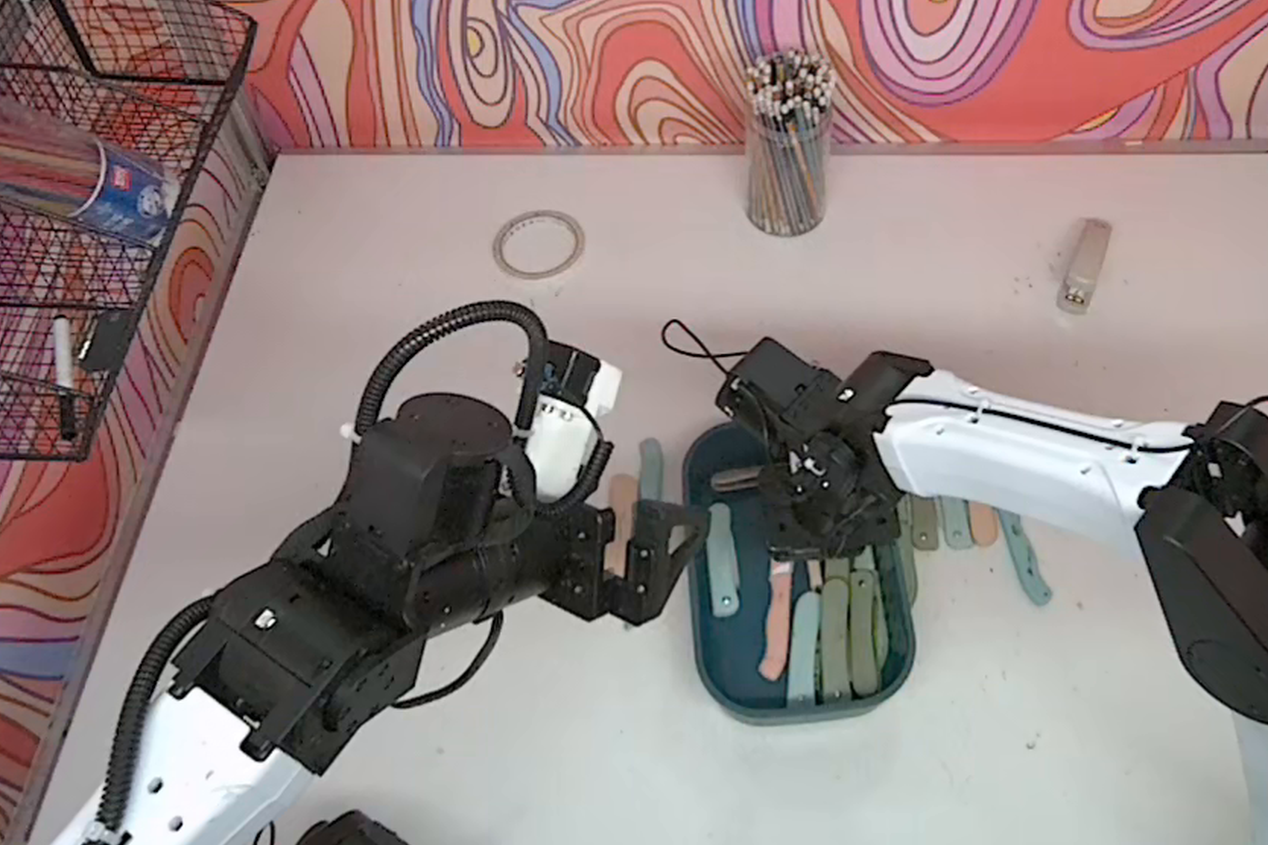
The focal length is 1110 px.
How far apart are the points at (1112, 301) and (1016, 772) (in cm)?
46.9
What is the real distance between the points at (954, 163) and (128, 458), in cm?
88.2
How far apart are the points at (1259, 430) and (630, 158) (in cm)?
85.4
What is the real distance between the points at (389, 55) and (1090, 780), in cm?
93.4
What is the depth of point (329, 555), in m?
0.535
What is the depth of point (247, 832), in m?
0.470
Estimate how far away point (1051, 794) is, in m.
0.825
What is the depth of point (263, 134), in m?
1.227
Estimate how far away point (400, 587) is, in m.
0.519
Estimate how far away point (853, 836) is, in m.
0.803
